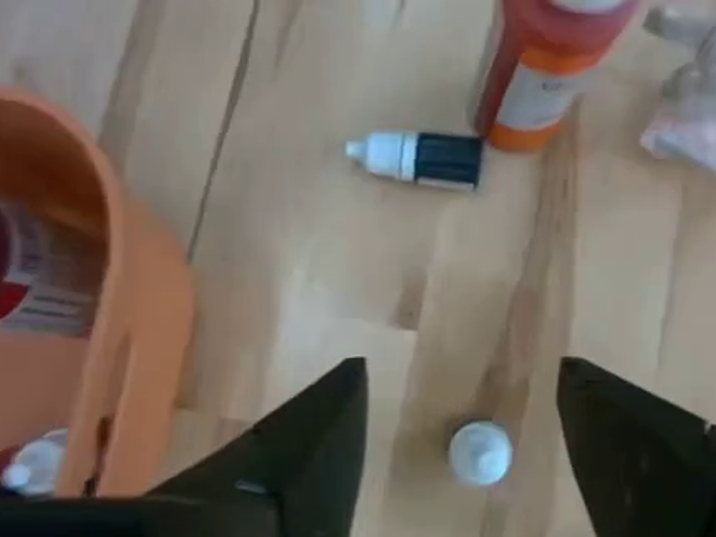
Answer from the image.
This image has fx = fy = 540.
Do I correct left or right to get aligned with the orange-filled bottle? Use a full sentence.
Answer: In the photo, the orange-filled bottle is found to the right of the gripper.
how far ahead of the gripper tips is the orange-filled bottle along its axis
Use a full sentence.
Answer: Looking down the gripper's axis, the fingertips are behind the orange-filled bottle by 4.9 centimetres.
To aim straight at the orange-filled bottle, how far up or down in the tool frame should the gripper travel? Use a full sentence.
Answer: Measured in the wrist cam image, the orange-filled bottle's vertical distance from the end effector's aim line is 6.9 centimetres up.
